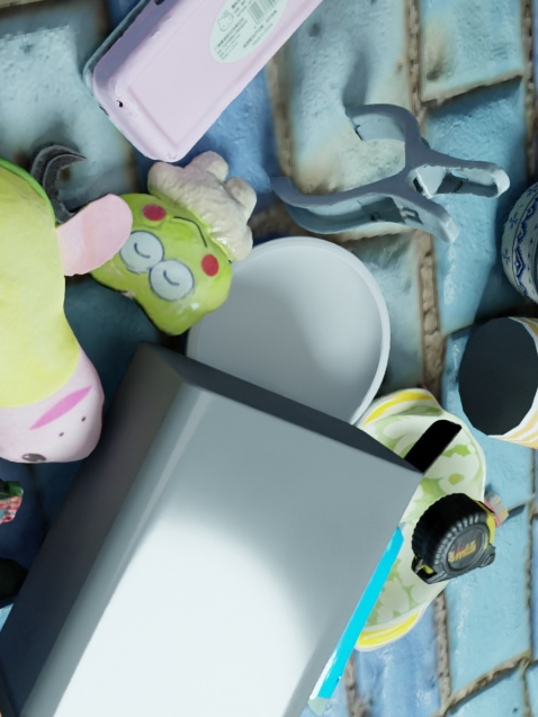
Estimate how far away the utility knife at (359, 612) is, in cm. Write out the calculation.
Edge pixels: (402, 533), (313, 710)
Real size parallel to the image plane ≈ 14.7 cm
Apparent size = √((402 − 313)² + (710 − 533)²) = 198 px
Focal length ≈ 1030 px
Depth = focal length × real size / apparent size = 1030 × 14.7 / 198 = 76.5 cm
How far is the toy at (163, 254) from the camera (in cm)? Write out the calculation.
Edge pixels: (222, 156), (115, 290)
Real size parallel to the image plane ≈ 10.4 cm
Apparent size = √((222 − 115)² + (290 − 156)²) = 171 px
Depth = focal length × real size / apparent size = 1030 × 10.4 / 171 = 62.6 cm
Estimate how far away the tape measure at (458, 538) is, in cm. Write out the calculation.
Edge pixels: (452, 494), (452, 579)
Real size parallel to the image plane ≈ 6.5 cm
Apparent size = 579 − 494 = 85 px
Depth = focal length × real size / apparent size = 1030 × 6.5 / 85 = 78.8 cm
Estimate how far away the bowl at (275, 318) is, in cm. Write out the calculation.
Edge pixels: (194, 325), (373, 398)
Real size parallel to the image plane ≈ 13.1 cm
Apparent size = √((373 − 194)² + (398 − 325)²) = 193 px
Depth = focal length × real size / apparent size = 1030 × 13.1 / 193 = 69.9 cm
